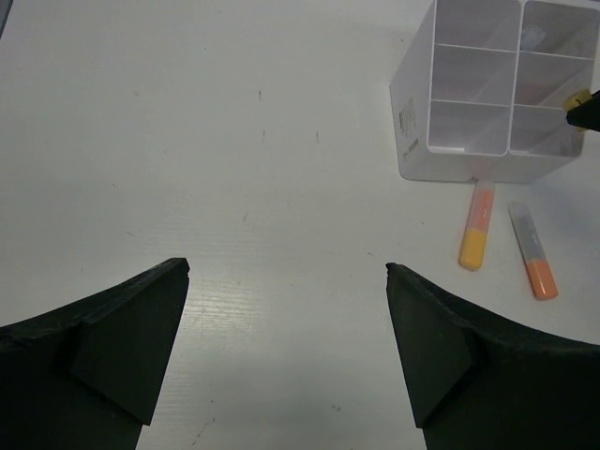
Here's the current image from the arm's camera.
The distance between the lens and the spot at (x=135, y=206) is 0.380 m.
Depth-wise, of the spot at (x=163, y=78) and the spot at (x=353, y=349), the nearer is the spot at (x=353, y=349).
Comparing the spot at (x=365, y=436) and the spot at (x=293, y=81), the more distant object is the spot at (x=293, y=81).
